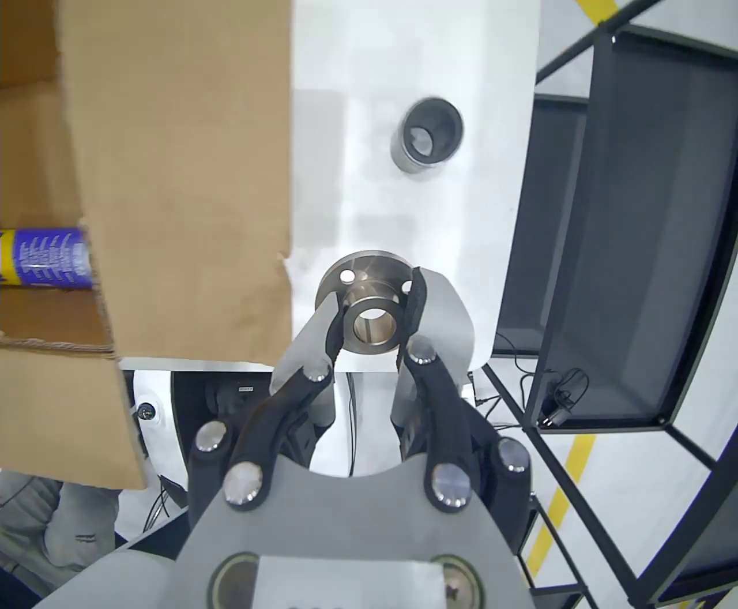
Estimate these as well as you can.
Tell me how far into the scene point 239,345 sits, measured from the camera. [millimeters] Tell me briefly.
Depth: 180 mm.
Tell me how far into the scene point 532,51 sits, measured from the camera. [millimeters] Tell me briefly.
Depth: 250 mm.
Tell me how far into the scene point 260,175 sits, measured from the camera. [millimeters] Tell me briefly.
Depth: 145 mm.
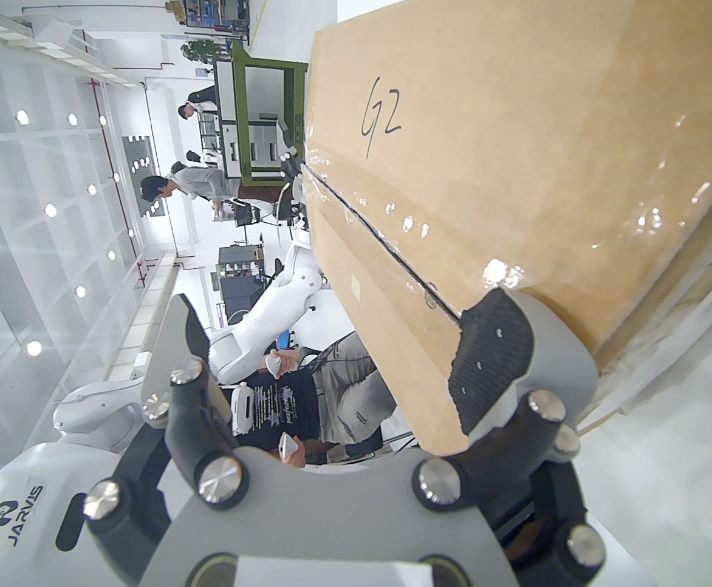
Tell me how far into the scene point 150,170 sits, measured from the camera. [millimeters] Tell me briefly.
Depth: 5433 mm.
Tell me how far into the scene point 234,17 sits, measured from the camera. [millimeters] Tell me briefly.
Depth: 3908 mm.
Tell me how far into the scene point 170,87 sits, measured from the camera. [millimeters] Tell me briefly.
Depth: 4821 mm.
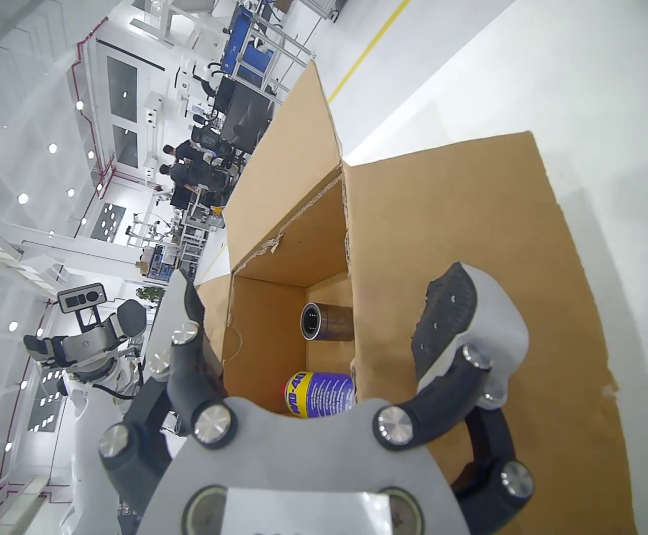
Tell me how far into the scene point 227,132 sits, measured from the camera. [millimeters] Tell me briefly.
Depth: 3657 mm.
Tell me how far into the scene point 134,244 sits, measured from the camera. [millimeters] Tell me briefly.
Depth: 5306 mm.
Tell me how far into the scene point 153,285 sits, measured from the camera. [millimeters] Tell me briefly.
Depth: 5056 mm.
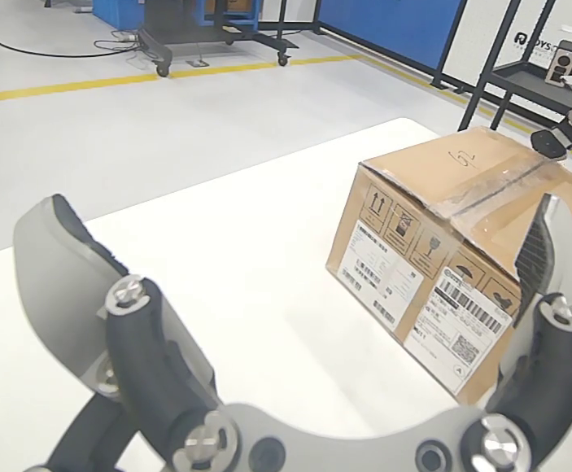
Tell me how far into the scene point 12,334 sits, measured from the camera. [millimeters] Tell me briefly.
Depth: 386 mm.
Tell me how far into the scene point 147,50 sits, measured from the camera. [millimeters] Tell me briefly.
Depth: 2631 mm.
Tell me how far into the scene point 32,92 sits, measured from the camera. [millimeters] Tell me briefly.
Depth: 2006 mm.
